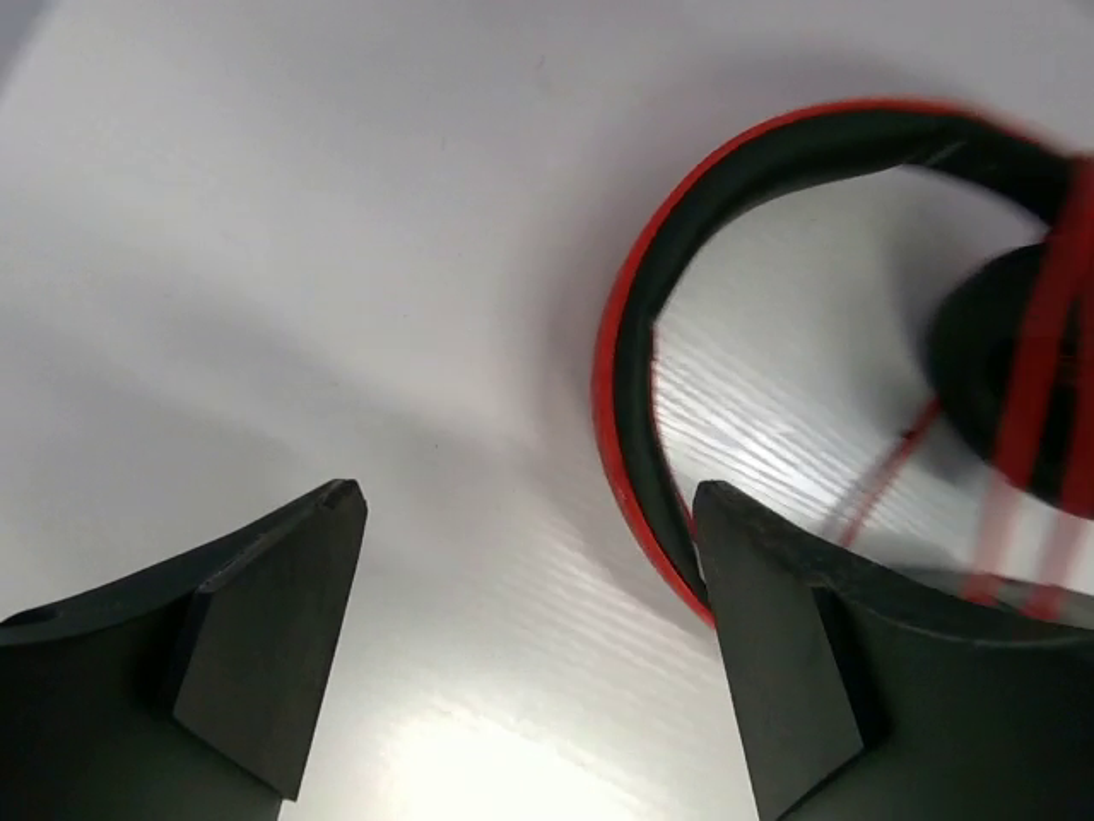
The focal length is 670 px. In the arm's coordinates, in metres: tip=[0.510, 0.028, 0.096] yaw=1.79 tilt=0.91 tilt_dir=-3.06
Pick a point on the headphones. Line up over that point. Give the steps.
Headphones: at (1016, 397)
Going straight down, the gripper lands at: (496, 471)
Gap right in the picture: about 0.159 m
Gap up in the picture: about 0.022 m
Picture right, in the arm's axes = (cos(yaw), sin(yaw)) = (cos(1.79), sin(1.79)) = (-0.217, 0.976)
Picture up, in the arm's axes = (-sin(yaw), cos(yaw)) = (-0.976, -0.217)
Move = gap right * picture right + gap up * picture up = 0.159 * (-0.217, 0.976) + 0.022 * (-0.976, -0.217) = (-0.056, 0.150) m
Goal = tip + move = (0.510, 0.028) + (-0.056, 0.150) = (0.454, 0.178) m
Length of the move = sqrt((-0.056)^2 + 0.150^2) = 0.160 m
Lined up before moving (within 0.02 m)? 0.160 >= 0.02, so no
